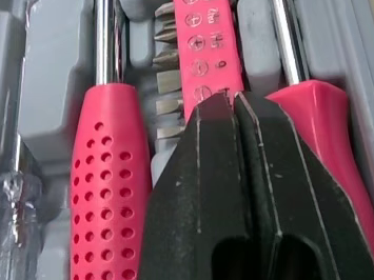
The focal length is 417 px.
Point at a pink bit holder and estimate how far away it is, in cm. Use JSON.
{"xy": [208, 45], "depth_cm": 11.4}
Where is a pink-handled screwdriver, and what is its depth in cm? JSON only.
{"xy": [327, 140], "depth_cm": 9.3}
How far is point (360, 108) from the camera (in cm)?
9.6
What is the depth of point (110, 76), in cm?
12.1
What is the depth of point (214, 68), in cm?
11.1
